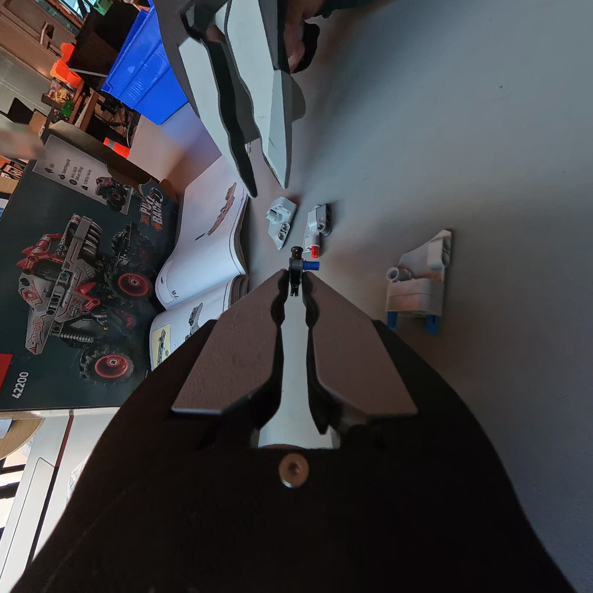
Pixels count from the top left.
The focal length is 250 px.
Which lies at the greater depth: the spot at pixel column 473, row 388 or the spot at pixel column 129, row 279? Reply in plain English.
Measured from the camera, the farther of the spot at pixel column 473, row 388 and the spot at pixel column 129, row 279 is the spot at pixel column 129, row 279.
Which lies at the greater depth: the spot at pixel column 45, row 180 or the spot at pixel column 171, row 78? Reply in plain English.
Measured from the camera, the farther of the spot at pixel column 45, row 180 and the spot at pixel column 171, row 78 is the spot at pixel column 171, row 78.
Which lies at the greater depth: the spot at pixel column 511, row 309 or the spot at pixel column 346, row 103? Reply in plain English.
Measured from the camera, the farther of the spot at pixel column 511, row 309 and the spot at pixel column 346, row 103 is the spot at pixel column 346, row 103.
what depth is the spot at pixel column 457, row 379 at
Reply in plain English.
Looking through the camera, the spot at pixel column 457, row 379 is about 11.0cm away.
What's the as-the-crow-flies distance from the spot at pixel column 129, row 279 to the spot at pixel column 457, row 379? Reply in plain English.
The distance separating the spot at pixel column 129, row 279 and the spot at pixel column 457, row 379 is roughly 29.6cm.
